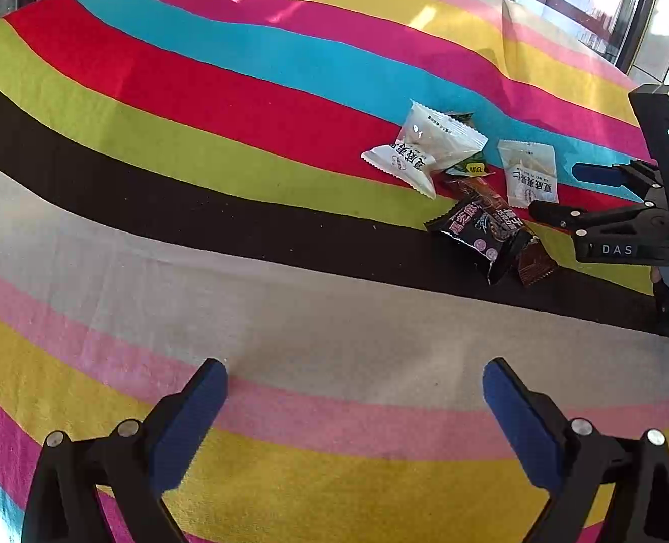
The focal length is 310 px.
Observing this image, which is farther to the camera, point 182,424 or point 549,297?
point 549,297

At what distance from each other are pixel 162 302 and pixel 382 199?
142 millimetres

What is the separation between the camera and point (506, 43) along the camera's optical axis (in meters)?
0.21

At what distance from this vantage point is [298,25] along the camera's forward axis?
0.702ft

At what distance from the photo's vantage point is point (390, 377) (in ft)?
0.40

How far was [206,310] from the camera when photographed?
0.435 feet

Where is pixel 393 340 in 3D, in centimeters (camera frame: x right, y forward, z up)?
(2.6, 13.3, -3.1)

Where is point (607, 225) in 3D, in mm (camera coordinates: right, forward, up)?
(166, 134, 29)

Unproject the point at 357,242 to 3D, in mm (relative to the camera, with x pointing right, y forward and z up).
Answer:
(12, 168, 16)

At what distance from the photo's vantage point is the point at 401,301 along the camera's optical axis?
0.15 m

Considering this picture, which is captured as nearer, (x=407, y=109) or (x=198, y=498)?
(x=198, y=498)

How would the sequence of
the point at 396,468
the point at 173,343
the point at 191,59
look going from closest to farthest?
1. the point at 396,468
2. the point at 173,343
3. the point at 191,59

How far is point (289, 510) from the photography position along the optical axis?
0.280 ft

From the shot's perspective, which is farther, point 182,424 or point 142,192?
point 142,192

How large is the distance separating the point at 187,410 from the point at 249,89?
0.738 ft

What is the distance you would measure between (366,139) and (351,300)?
137 millimetres

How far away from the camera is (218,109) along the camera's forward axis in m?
0.20

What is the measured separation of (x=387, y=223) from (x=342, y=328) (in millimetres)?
75

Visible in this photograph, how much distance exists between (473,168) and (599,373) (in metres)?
0.19

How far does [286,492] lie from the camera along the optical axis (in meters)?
0.09

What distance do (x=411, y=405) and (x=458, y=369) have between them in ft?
0.10

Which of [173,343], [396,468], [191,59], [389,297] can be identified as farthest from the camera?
[191,59]

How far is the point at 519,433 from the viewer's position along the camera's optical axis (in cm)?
7.3
